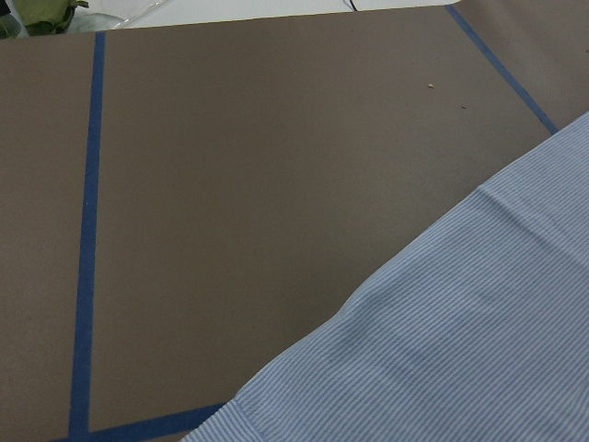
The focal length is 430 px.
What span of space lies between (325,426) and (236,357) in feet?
0.210

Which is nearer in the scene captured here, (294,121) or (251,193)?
(251,193)

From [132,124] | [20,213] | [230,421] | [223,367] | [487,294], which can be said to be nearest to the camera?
[230,421]

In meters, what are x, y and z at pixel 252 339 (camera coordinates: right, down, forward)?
(-0.026, 0.070, 0.260)

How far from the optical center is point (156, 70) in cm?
41.2

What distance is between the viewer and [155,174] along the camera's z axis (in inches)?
13.16

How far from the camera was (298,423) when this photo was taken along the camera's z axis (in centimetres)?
22.5

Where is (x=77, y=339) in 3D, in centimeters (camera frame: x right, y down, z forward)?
(-12.9, 6.9, 25.4)

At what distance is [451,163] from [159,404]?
0.283 m

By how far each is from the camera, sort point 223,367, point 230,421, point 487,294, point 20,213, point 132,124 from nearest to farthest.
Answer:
point 230,421 < point 223,367 < point 487,294 < point 20,213 < point 132,124

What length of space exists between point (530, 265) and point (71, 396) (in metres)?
0.304

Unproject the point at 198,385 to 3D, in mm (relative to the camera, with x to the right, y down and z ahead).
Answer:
(-55, 92, 243)

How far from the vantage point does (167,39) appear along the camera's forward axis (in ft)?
1.455

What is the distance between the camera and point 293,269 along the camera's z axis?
0.291 meters

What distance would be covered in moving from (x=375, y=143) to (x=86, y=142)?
0.240m

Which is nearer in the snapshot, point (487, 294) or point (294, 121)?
point (487, 294)

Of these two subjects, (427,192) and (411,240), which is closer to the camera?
(411,240)

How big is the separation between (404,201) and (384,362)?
132 millimetres

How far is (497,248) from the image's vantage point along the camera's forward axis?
310mm

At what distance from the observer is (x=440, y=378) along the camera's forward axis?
0.249 metres

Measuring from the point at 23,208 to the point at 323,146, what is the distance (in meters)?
0.233

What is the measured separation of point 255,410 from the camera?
230mm

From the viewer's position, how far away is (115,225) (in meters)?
0.304
